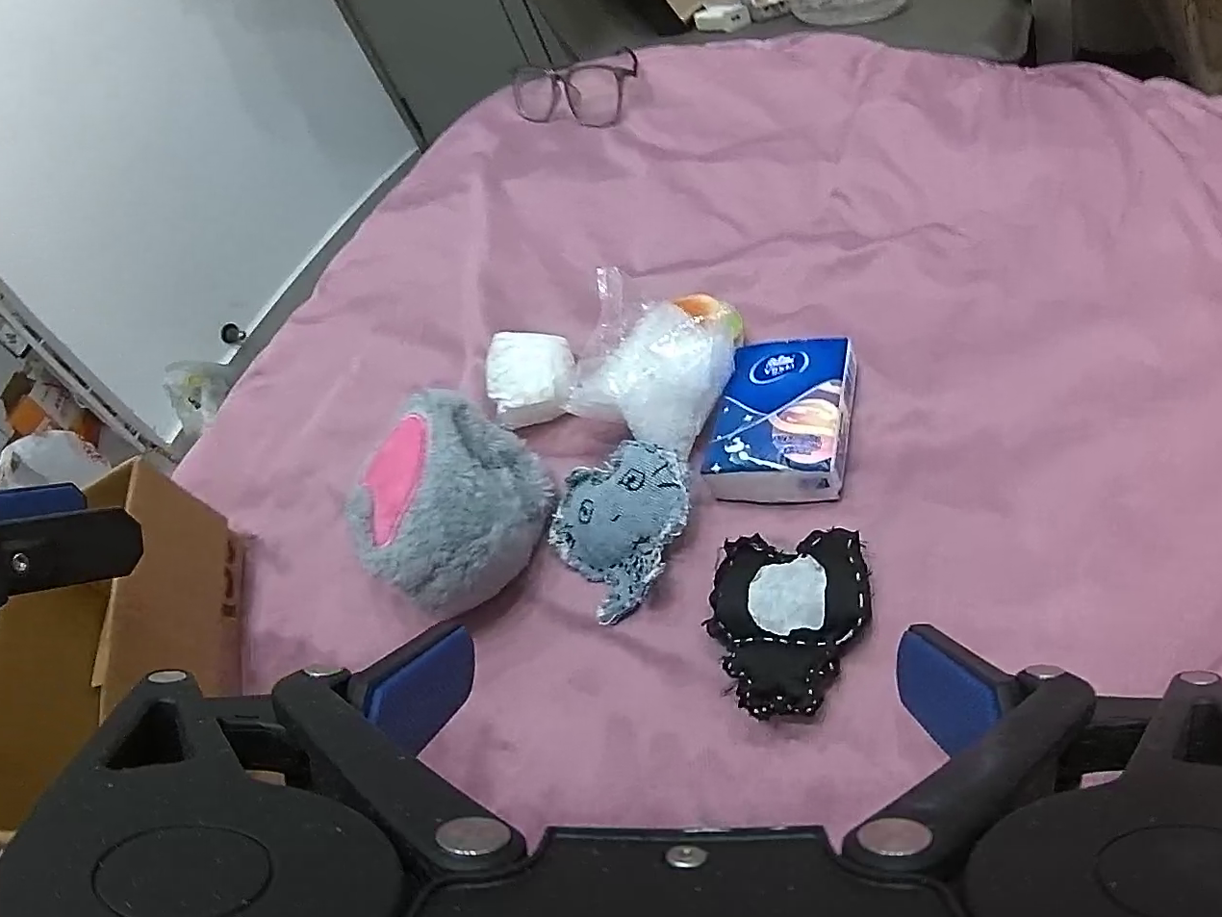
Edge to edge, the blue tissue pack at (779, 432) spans 2 in.
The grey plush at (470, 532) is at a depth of 10 in.
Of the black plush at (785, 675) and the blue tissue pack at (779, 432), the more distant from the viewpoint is the blue tissue pack.
